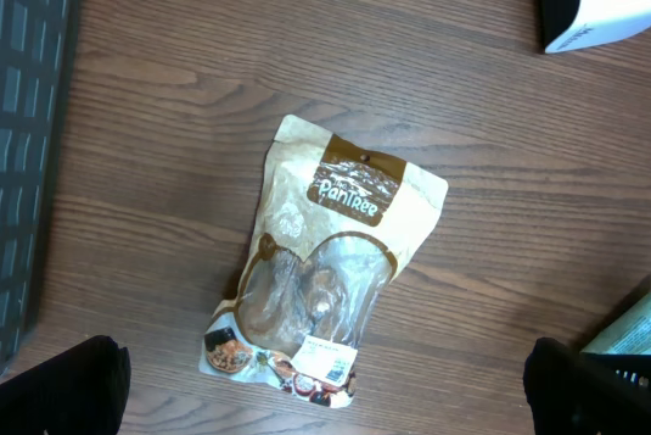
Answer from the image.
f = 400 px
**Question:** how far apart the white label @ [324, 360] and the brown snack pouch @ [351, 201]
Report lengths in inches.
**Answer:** Looks like 5.2 in.

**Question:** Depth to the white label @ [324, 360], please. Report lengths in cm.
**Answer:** The white label @ [324, 360] sits about 32.7 cm away.

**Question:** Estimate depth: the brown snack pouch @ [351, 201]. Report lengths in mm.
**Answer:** 333 mm.

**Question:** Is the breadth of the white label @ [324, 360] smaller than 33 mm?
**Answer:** no

